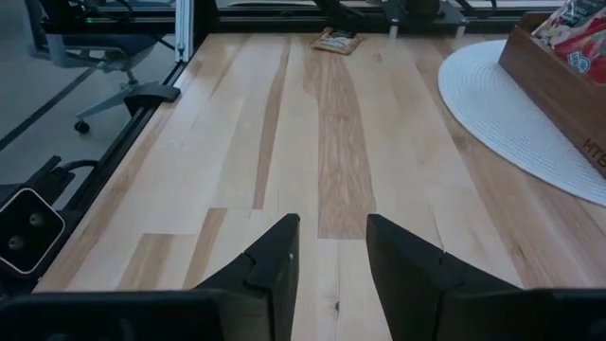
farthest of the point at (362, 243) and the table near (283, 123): table near (283, 123)
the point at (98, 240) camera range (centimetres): 22.4
